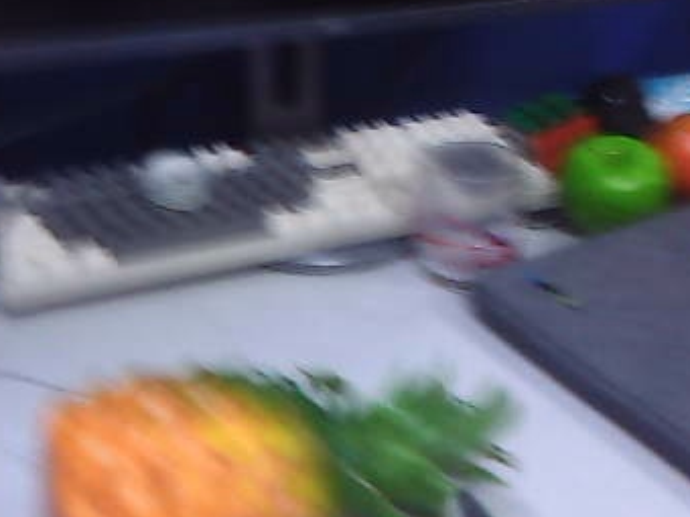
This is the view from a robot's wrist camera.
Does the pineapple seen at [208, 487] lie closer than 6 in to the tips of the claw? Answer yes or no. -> No.
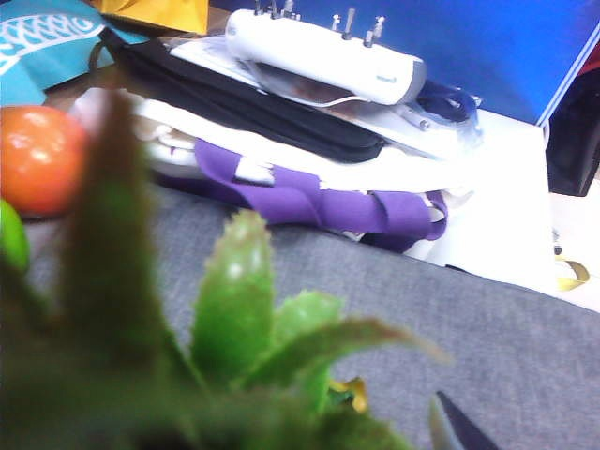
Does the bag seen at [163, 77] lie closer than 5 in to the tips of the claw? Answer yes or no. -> No.
